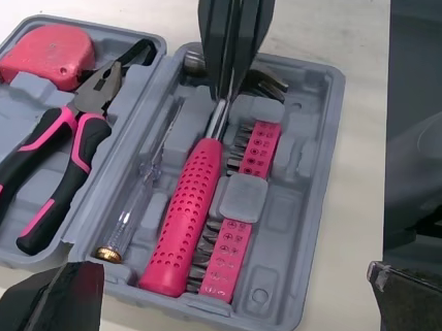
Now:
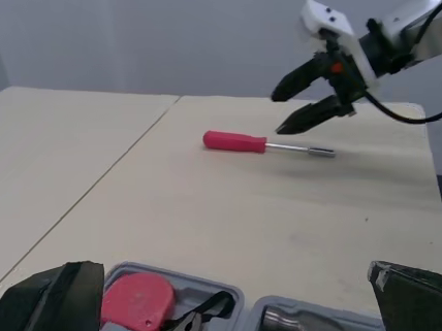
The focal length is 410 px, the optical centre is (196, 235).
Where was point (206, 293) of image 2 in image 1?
[126, 43]
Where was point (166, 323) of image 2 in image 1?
[83, 72]
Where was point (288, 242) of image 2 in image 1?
out of view
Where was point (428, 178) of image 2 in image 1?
out of view
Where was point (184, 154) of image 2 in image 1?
out of view
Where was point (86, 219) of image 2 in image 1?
out of view
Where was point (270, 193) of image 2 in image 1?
out of view
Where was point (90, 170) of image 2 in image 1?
out of view
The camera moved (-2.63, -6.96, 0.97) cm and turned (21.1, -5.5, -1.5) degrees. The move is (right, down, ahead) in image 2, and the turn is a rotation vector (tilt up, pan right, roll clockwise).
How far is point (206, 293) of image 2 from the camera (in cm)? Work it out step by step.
Match in image 1: (126, 43)
Lens distortion: small
With the camera's turn undone = (126, 43) rotated by (-21.1, 5.5, 1.5) degrees = (174, 206)
Parallax in y = 206 − 293 = -87 px
Pixels from centre = 206 − 235 = -29 px
Depth = (focal length × move down − pixels from centre × move ahead) / parallax = (410 × (-6.96) − (-29) × 0.97) / (-87) = (-2853.6 − (-28.13)) / (-87) = -2825.47 / (-87) = 32.5 cm
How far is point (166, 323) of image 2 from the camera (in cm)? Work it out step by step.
Match in image 1: (83, 72)
Lens distortion: small
With the camera's turn undone = (83, 72) rotated by (-21.1, 5.5, 1.5) degrees = (133, 230)
Parallax in y = 230 − 323 = -93 px
Pixels from centre = 230 − 235 = -5 px
Depth = (focal length × move down − pixels from centre × move ahead) / parallax = (410 × (-6.96) − (-5) × 0.97) / (-93) = (-2853.6 − (-4.85)) / (-93) = -2848.75 / (-93) = 30.6 cm
